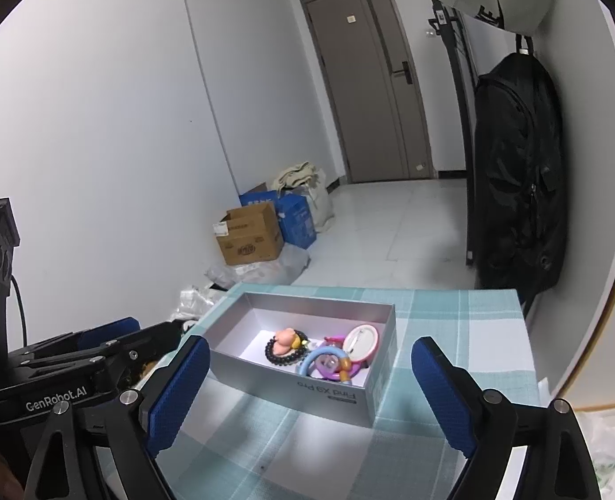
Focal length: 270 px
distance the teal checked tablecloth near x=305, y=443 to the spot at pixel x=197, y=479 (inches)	4.2
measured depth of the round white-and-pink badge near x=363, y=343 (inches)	9.8
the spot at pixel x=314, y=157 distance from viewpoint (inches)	86.9
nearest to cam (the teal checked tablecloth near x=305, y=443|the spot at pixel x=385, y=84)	teal checked tablecloth near x=305, y=443
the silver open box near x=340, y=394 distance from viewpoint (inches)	7.0
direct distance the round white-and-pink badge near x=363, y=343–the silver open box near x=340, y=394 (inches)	3.1
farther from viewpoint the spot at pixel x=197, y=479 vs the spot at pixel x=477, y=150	spot at pixel x=477, y=150
